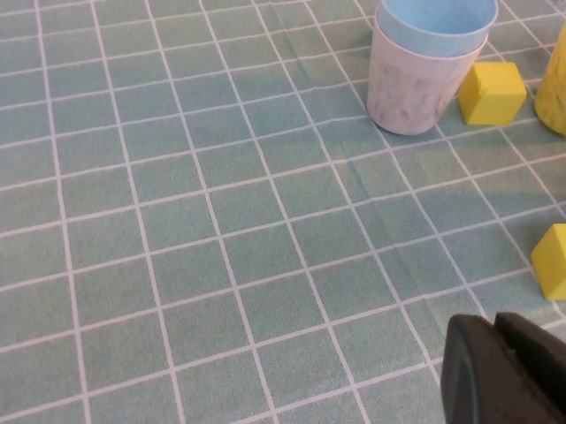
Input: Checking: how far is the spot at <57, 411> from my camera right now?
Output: 291 mm, roughly.
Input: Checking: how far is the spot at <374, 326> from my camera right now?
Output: 329 mm, roughly.
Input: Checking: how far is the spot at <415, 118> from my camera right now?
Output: 401 mm, roughly.
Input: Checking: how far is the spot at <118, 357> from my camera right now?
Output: 309 mm, roughly.
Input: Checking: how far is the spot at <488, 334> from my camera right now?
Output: 102 mm, roughly.
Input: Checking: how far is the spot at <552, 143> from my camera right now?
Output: 426 mm, roughly.
